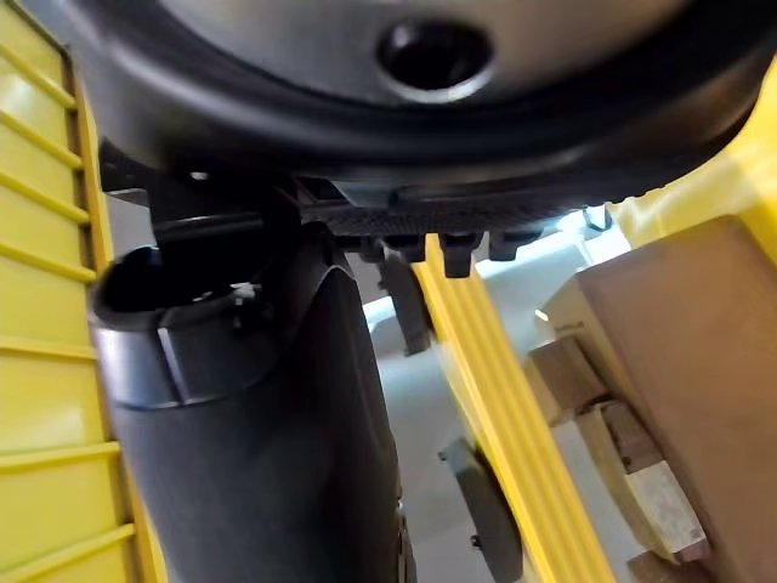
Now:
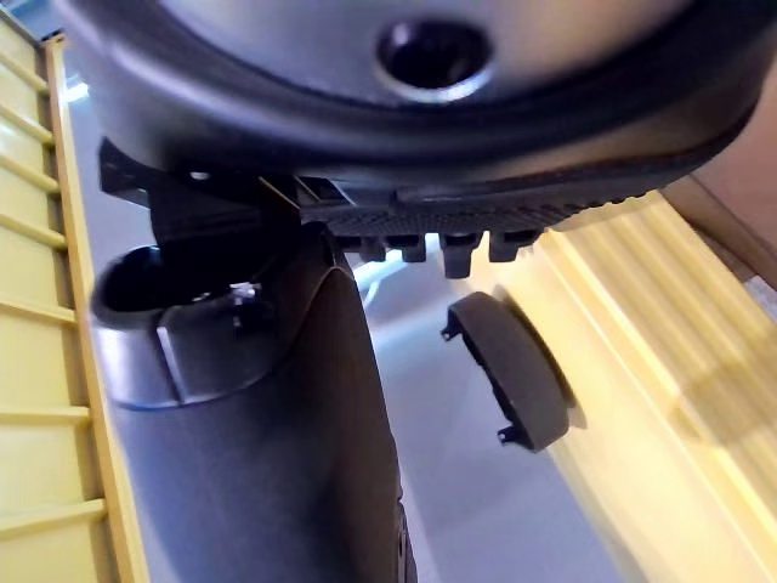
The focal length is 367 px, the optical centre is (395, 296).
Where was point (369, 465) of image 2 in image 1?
on the gripper
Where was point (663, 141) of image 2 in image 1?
on the gripper
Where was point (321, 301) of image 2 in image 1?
on the gripper
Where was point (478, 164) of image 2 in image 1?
on the gripper
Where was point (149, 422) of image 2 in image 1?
on the gripper
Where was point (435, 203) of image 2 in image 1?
on the gripper
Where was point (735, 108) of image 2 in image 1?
on the gripper
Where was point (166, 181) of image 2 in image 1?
on the gripper
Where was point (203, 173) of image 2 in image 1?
on the gripper
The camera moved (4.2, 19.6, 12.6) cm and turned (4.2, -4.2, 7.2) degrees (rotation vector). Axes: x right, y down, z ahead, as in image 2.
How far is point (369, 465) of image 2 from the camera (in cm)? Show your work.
Same point in image 1: it moves with the camera, so can't triangulate
Depth ≈ 7.5 cm
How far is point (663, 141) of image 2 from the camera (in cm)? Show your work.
Same point in image 1: it moves with the camera, so can't triangulate
Depth ≈ 5.2 cm
